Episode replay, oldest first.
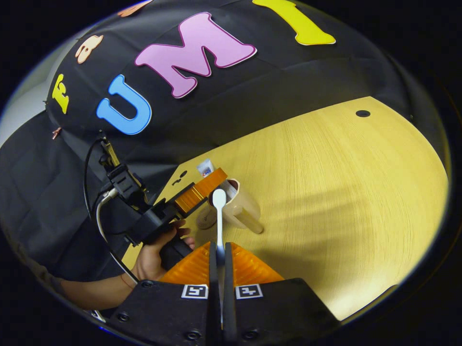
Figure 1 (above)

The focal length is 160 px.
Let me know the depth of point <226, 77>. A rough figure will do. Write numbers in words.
Forty-three centimetres.
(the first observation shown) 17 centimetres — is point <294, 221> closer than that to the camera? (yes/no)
No.
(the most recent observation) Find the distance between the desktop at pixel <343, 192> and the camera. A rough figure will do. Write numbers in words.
Twenty-four centimetres.
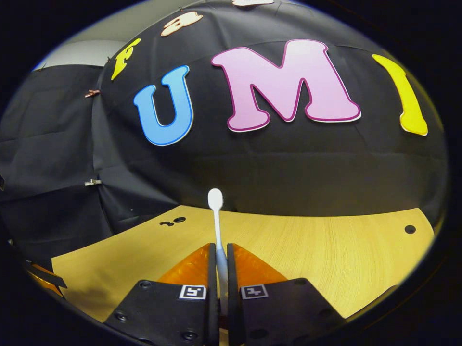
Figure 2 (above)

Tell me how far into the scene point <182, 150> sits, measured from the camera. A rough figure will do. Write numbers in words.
Fifty-four centimetres.
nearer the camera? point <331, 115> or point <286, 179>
Point <331, 115>.
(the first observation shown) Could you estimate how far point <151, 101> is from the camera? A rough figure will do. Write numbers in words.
Fifty-two centimetres.
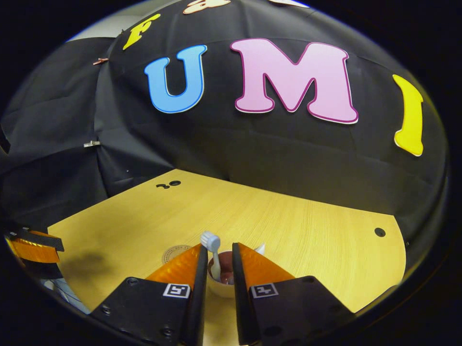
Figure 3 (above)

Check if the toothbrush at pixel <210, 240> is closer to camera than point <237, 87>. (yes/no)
Yes.
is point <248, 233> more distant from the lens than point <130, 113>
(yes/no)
No.
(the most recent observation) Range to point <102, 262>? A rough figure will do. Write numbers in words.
Twenty-one centimetres.
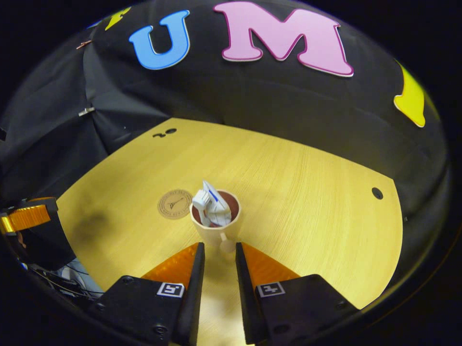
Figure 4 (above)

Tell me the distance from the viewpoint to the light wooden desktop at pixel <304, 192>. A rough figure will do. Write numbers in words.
Thirty-five centimetres.
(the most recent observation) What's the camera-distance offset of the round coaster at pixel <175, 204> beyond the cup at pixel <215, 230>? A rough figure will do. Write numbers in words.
Fifteen centimetres.
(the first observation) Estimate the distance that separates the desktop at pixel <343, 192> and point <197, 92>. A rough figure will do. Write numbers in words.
Fifty-six centimetres.
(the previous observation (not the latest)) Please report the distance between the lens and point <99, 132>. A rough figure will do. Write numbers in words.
Sixty-nine centimetres.
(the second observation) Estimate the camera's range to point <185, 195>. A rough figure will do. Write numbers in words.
Sixty-four centimetres.
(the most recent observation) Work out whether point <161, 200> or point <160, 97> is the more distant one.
Point <160, 97>.
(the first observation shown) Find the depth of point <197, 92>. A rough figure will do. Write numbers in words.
Forty-nine centimetres.
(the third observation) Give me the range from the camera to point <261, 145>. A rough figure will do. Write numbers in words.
Forty-eight centimetres.
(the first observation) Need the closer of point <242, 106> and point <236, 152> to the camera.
Point <242, 106>.
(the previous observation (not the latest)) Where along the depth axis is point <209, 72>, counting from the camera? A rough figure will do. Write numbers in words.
Forty-one centimetres.
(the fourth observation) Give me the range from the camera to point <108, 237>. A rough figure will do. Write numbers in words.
Twenty-five centimetres.
